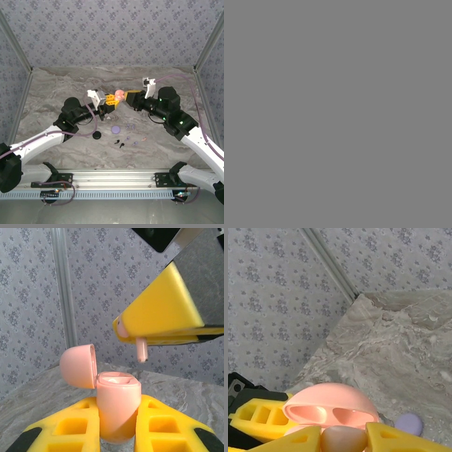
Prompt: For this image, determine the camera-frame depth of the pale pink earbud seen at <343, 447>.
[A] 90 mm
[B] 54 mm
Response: [A] 90 mm

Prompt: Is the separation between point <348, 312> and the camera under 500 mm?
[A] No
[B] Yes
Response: [A] No

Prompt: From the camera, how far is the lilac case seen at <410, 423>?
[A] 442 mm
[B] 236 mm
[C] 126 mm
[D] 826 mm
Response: [A] 442 mm

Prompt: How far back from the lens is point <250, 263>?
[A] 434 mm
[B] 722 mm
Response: [B] 722 mm

